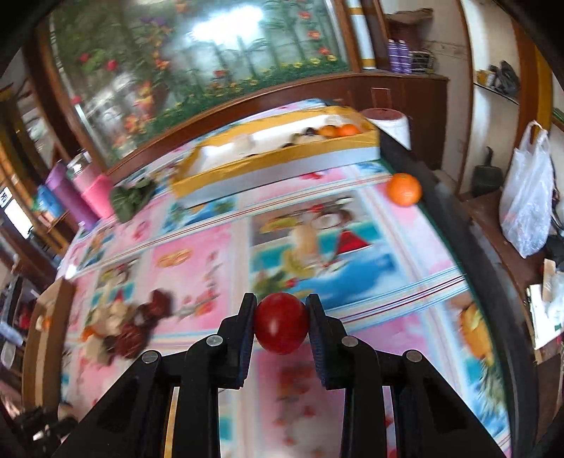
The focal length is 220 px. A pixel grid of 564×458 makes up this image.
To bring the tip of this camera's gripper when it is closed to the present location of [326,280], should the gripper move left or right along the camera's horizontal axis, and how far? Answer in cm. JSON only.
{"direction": "right", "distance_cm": 3.7}

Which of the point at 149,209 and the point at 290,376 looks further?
the point at 149,209

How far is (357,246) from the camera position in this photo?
0.181 m

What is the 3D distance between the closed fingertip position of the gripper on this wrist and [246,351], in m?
0.050

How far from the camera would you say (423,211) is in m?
0.181

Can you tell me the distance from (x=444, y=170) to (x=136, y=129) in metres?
2.147

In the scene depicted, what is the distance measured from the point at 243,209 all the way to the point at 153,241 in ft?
0.478

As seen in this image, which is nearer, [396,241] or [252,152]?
[396,241]

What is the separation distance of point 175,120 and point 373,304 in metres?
1.404

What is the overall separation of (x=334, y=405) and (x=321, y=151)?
10.10 inches

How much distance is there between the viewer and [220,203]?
0.938ft

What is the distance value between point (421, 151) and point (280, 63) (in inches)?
41.41

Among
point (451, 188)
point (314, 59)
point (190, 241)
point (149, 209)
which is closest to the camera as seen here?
point (190, 241)

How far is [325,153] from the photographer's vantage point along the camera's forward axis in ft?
0.810

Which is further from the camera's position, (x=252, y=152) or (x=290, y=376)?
(x=252, y=152)

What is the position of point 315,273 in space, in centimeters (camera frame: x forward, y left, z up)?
(17.7, -3.0, -2.6)

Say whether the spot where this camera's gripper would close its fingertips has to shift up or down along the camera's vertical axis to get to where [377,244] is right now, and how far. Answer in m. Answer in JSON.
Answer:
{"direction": "up", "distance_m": 0.035}

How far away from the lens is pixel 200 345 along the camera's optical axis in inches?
2.82

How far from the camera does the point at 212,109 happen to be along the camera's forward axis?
39.92 inches

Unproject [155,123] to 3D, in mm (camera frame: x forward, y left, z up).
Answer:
(1046, 775, 750)

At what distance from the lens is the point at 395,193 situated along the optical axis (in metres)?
0.190

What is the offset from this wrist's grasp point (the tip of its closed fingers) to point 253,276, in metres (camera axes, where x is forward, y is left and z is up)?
(0.063, 0.024, 0.006)

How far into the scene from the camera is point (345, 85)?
3.087 feet

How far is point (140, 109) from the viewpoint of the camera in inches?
36.46

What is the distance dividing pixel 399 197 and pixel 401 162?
3.34 inches

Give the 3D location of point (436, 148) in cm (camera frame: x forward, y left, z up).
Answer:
(110.1, -109.2, 65.4)

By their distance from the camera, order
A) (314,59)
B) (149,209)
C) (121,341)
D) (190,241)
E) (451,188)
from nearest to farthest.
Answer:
(121,341) < (190,241) < (149,209) < (314,59) < (451,188)
